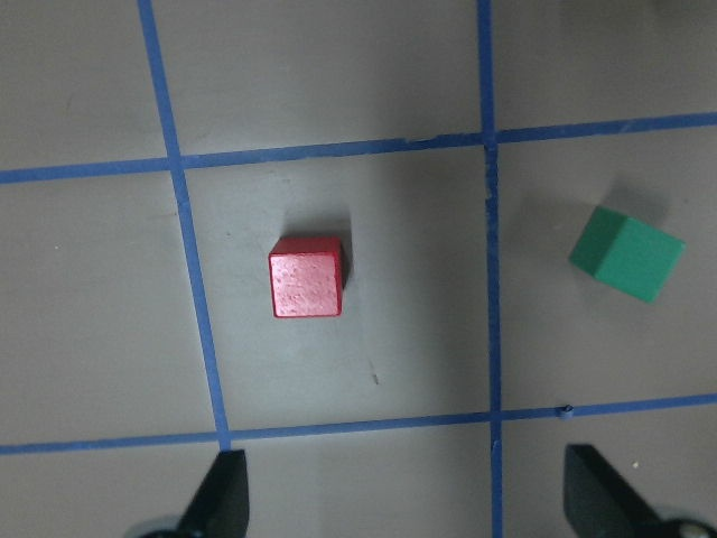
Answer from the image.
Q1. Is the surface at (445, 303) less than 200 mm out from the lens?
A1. No.

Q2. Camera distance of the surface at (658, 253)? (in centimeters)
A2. The surface at (658, 253) has a depth from the camera of 36.4 cm.

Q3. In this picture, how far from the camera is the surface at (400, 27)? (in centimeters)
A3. The camera sees the surface at (400, 27) at a depth of 37.0 cm.

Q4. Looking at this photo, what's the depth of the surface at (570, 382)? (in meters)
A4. The camera sees the surface at (570, 382) at a depth of 0.450 m.

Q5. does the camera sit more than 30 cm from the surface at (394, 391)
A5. Yes.

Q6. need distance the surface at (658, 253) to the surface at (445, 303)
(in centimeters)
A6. Measured in 3D, the distance from the surface at (658, 253) to the surface at (445, 303) is 15.8 cm.

